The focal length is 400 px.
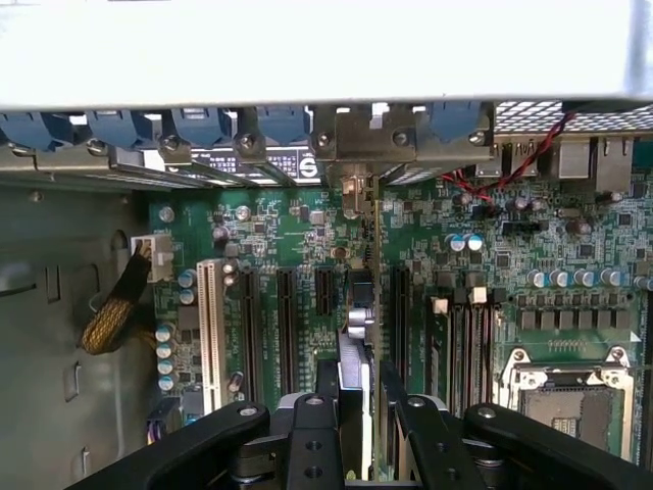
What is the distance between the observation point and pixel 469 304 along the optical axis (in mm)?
209

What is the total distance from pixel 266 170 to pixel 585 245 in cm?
18.2

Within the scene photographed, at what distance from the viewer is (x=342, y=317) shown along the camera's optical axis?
0.731 feet

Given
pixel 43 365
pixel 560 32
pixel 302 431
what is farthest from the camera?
pixel 43 365

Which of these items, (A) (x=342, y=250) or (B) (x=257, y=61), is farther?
(A) (x=342, y=250)

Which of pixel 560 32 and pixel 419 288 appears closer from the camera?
pixel 560 32

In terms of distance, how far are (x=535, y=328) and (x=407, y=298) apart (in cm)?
7.2

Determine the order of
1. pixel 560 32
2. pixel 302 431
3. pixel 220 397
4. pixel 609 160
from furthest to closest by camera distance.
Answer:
pixel 220 397 → pixel 609 160 → pixel 302 431 → pixel 560 32

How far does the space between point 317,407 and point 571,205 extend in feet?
0.62

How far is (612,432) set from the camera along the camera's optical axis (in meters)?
0.23

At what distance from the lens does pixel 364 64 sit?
64 millimetres

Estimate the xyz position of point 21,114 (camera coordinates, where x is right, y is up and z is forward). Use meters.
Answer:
(-0.070, 0.031, 0.092)

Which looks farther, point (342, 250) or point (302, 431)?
point (342, 250)

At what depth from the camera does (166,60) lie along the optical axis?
0.06 metres

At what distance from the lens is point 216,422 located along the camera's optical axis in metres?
0.10

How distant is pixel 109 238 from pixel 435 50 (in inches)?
7.11

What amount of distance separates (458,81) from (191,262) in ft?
0.61

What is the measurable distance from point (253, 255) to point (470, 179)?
0.400 feet

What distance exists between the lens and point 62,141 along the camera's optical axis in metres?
0.10

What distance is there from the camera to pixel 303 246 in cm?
21.9

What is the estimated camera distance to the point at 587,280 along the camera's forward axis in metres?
0.21

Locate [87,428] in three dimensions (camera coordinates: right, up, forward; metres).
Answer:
(-0.104, -0.078, 0.173)

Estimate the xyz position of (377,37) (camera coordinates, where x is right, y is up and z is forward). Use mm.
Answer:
(8, 34, 64)
